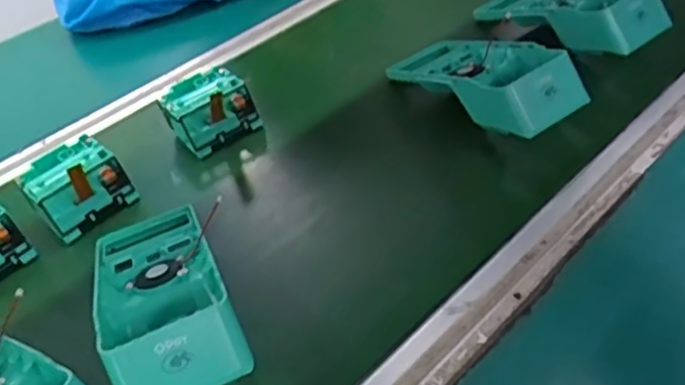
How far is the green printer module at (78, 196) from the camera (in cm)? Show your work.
Endpoints: (37, 211), (119, 160)
Physical size ≈ 8.5 cm
Size in pixels = √((119 − 37)² + (211 − 160)²) = 97 px
Focal length ≈ 620 px
Depth = focal length × physical size / size in pixels = 620 × 8.5 / 97 = 54.3 cm
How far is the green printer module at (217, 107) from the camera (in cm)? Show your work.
Endpoints: (169, 127), (246, 86)
Physical size ≈ 8.6 cm
Size in pixels = √((246 − 169)² + (127 − 86)²) = 87 px
Depth = focal length × physical size / size in pixels = 620 × 8.6 / 87 = 61.3 cm
